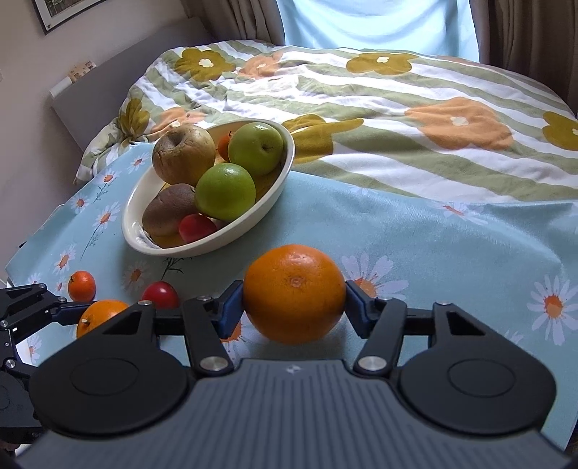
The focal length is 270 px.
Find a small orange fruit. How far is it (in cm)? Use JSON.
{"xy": [293, 289], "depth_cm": 11.5}
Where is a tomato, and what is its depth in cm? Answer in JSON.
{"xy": [195, 227], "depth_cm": 21.3}
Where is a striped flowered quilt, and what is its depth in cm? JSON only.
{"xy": [394, 121], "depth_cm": 57.2}
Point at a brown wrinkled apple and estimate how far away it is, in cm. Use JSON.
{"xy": [183, 153], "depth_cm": 25.2}
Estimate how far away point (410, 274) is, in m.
0.17
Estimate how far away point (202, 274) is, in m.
0.22
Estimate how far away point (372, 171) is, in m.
0.50
